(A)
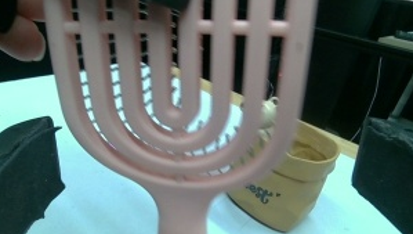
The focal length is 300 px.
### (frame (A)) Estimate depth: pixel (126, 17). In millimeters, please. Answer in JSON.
{"result_mm": 69}

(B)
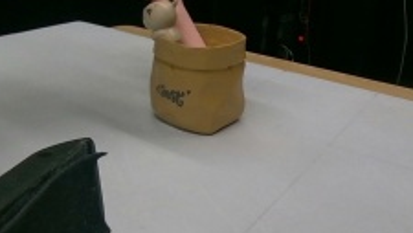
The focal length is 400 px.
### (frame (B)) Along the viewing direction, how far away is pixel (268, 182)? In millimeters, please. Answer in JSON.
{"result_mm": 277}

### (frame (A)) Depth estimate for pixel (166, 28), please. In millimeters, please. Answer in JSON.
{"result_mm": 69}

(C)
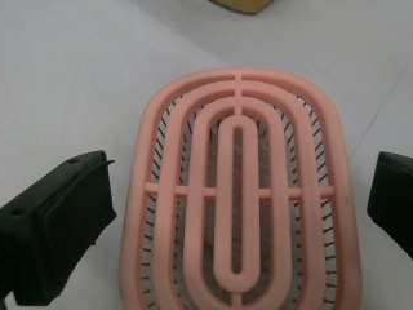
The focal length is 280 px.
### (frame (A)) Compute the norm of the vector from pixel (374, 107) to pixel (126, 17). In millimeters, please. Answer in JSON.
{"result_mm": 1733}

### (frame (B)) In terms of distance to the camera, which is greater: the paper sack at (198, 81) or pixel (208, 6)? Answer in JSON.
{"result": "pixel (208, 6)"}

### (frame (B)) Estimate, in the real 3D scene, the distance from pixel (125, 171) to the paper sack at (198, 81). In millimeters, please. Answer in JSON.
{"result_mm": 89}

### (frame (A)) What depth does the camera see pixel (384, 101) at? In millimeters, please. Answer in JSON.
{"result_mm": 1545}

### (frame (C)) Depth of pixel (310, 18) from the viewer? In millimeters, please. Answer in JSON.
{"result_mm": 168}

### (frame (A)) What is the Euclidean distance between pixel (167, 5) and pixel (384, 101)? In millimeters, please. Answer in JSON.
{"result_mm": 1722}

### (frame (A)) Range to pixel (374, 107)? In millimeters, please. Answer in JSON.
{"result_mm": 1575}

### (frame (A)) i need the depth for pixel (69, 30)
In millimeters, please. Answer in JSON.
{"result_mm": 69}

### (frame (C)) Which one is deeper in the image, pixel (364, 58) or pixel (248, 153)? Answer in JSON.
{"result": "pixel (364, 58)"}

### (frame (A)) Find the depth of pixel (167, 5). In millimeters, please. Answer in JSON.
{"result_mm": 62}

